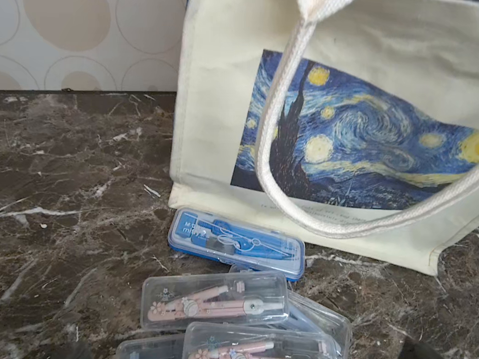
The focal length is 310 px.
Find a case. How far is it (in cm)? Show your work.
Position in the image: (205, 235)
Endpoints: (172, 226), (304, 261)
Size in pixels = √((304 − 172)² + (261 − 226)²) = 137 px
Physical size ≈ 15.6 cm
Distance from the camera = focal length × physical size / size in pixels = 310 × 15.6 / 137 = 35.3 cm
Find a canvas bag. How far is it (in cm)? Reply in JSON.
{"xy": [422, 76], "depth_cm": 22.2}
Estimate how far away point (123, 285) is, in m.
0.311
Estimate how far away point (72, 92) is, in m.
0.483
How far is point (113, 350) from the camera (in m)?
0.276
